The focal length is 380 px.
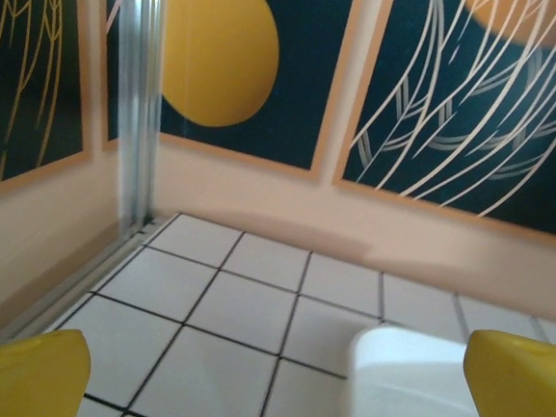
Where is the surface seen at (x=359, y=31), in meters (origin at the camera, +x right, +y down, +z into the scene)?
(0.091, -0.197, 0.425)

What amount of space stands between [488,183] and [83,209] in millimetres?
490

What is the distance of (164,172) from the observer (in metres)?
0.549

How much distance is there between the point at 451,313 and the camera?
1.547 ft

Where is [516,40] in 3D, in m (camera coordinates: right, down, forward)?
(0.246, -0.173, 0.397)

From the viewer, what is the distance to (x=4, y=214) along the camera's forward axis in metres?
0.345

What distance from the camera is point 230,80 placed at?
47.7cm

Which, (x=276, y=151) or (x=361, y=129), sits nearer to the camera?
(x=361, y=129)

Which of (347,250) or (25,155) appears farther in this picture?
(347,250)

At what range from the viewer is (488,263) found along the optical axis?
49.4 centimetres

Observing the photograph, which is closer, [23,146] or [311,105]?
[23,146]

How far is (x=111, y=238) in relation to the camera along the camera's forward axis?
0.529 meters

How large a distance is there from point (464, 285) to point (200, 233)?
14.32 inches

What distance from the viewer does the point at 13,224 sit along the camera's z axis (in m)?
0.358

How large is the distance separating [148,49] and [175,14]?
0.175 ft

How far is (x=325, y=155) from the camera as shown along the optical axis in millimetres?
488

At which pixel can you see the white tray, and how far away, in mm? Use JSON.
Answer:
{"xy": [416, 382], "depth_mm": 345}

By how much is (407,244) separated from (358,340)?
0.657 ft
